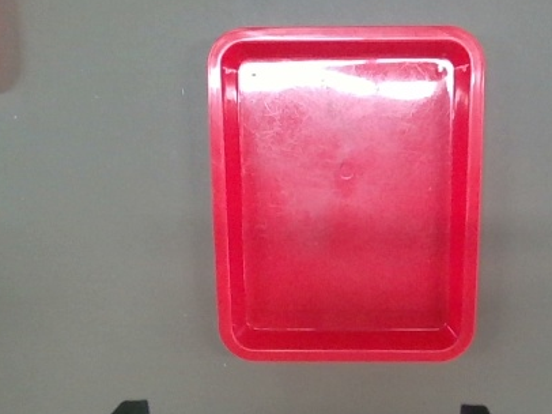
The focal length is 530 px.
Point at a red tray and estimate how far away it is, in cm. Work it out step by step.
Location: (348, 127)
Edges: (346, 27), (346, 360)
Size in pixels = 360 − 27 = 333 px
Physical size ≈ 32.9 cm
Distance from the camera = focal length × physical size ÷ size in pixels = 530 × 32.9 ÷ 333 = 52.4 cm
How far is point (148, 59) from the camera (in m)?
0.53
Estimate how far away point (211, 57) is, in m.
0.50
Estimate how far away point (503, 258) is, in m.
0.56
